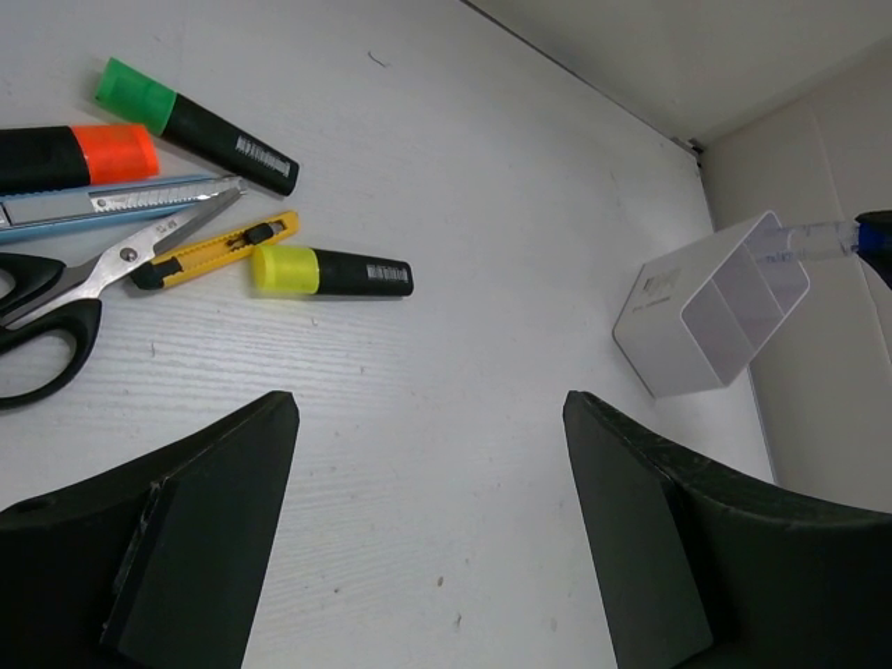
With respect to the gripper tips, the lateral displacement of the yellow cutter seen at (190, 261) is 12.5 centimetres to the left.
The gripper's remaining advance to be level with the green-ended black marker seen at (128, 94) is 18.0 centimetres.
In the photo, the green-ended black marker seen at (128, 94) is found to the left of the gripper.
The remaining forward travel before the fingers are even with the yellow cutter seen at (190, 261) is 12.3 centimetres.
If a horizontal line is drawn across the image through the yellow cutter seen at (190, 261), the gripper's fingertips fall below it.
